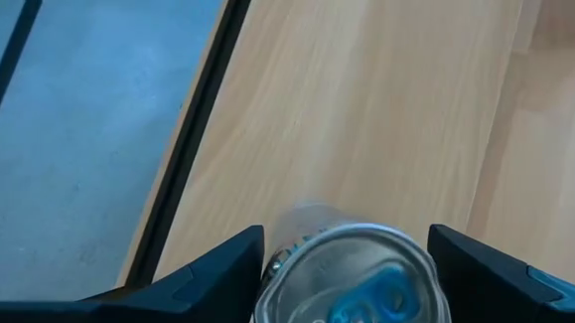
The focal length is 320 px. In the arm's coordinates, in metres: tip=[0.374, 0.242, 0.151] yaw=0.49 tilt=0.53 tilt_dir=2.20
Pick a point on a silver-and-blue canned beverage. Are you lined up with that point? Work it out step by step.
Silver-and-blue canned beverage: at (353, 302)
Spot straight below the gripper: (342, 238)
Offset right in the picture ≈ 0.003 m
Offset up in the picture ≈ -0.018 m
Picture right, in the arm's axes = (cos(yaw), sin(yaw)) = (cos(0.49), sin(0.49)) = (0.882, 0.471)
Picture up, in the arm's axes = (-sin(yaw), cos(yaw)) = (-0.471, 0.882)
Move = offset right × picture right + offset up × picture up = 0.003 × (0.882, 0.471) + (-0.018) × (-0.471, 0.882) = (0.011, -0.014) m
Goal = tip + move = (0.374, 0.242) + (0.011, -0.014) = (0.385, 0.228) m
Distance to move = √(0.011² + (-0.014)²) = 0.018 m
Lined up (within 0.02 m)? 0.018 < 0.02, so yes
